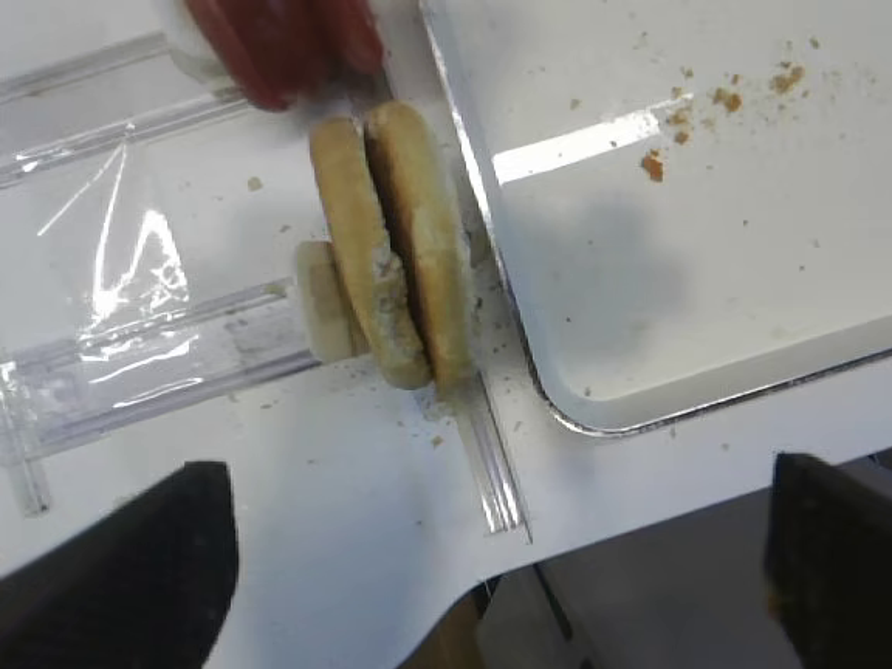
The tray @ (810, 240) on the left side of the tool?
nope
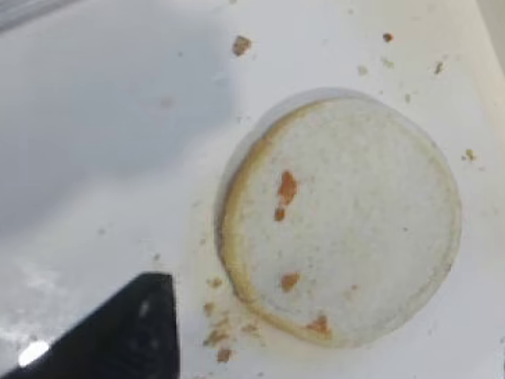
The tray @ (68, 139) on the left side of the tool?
yep
